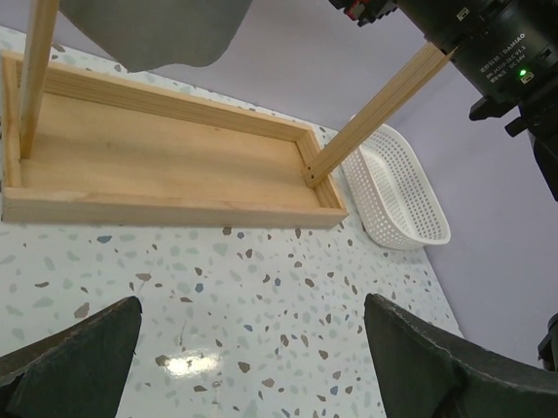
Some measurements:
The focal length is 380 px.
[request] Compute the lateral displacement of the grey fabric at (147, 34) from the center of the fingertips. I need it in centimetres.
[reply] 11.4 cm to the left, approximately.
[request] Project the fingertip-to-grey fabric at (147, 34) vector onto the approach axis: how long is it in centimetres?
[reply] Around 31.4 cm to go.
